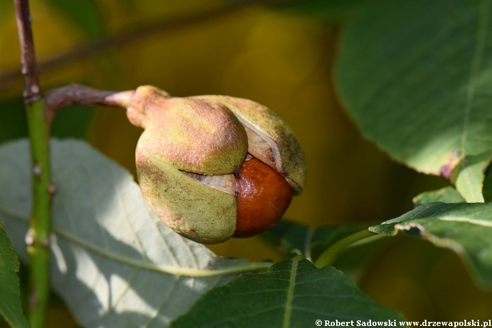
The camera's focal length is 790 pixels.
Q1. What's the physical length of the small twig seen at 83,98? Measure in m.
A1. 0.019

Q2. Planning a pinch grasp on the small twig seen at 83,98: how wide is it? Measure in m.
A2. 0.004

Q3. Give the 3D distance separating the leaf stem seen at 341,247 and the small twig seen at 83,98. Measure in m.
A3. 0.064

Q4. How much jaw opening does the leaf stem seen at 341,247 require? Measure in m.
A4. 0.002

